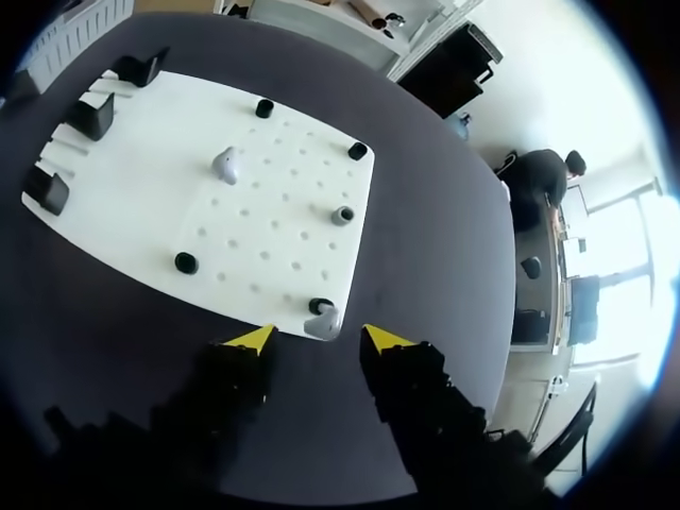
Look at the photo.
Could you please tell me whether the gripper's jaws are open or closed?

The gripper's jaws are open.

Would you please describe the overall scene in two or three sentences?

A gripper with yellow-tipped jaws is over a dark table, where a white board with rows of small dimples holds a few small grey and black pieces. In the background, a person in dark clothing is at a desk beside a bright window.

What's nearer the camera in this picture, point (358, 273) or point (311, 377)?

That's point (311, 377).

Is point (276, 133) located more distant from the camera compared to the grey earbud located at (322, 322)?

yes

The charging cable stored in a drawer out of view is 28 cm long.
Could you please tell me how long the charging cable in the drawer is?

The charging cable in the drawer is 28 cm long.

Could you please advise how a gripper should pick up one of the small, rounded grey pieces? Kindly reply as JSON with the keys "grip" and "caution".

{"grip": "Close the jaws gently around the sides of the piece and lift straight up", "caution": "Use light force, as the smooth, rounded surface could slip"}

